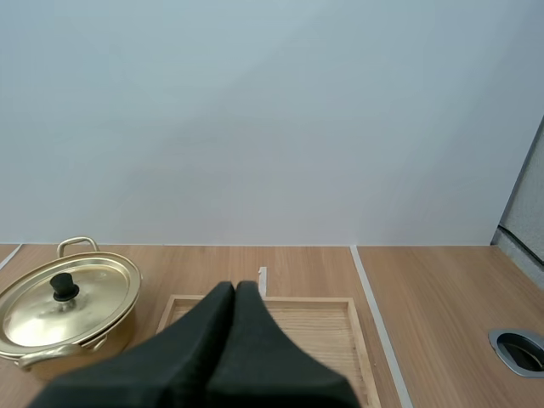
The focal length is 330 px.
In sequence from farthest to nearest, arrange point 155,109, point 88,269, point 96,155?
1. point 96,155
2. point 155,109
3. point 88,269

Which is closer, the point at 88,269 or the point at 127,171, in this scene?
the point at 88,269

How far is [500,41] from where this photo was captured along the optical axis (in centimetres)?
43.4

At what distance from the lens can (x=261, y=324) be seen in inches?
3.30

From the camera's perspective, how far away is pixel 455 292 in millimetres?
504

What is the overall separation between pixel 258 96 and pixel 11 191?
1.478 feet

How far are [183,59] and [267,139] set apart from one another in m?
0.161

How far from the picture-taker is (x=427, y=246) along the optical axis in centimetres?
60.7

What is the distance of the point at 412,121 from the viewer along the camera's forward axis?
1.605ft

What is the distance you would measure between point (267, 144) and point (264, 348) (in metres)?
0.457

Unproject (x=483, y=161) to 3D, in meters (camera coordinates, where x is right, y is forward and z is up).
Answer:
(0.335, 0.524, 0.073)

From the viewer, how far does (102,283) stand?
421mm

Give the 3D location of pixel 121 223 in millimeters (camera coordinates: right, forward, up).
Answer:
(-272, 586, -30)

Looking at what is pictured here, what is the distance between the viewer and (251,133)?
19.61 inches

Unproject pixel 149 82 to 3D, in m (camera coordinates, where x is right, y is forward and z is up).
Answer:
(-0.175, 0.459, 0.175)

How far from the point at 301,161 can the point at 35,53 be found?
397mm

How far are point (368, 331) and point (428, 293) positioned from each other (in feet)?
0.427

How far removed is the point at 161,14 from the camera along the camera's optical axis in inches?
16.36

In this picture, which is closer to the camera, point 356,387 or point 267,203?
point 356,387

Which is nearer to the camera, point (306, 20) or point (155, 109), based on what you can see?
point (306, 20)

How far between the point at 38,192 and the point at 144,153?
0.209 metres

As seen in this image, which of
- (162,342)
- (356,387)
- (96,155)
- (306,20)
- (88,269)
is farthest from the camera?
(96,155)

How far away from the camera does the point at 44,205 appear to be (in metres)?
0.566
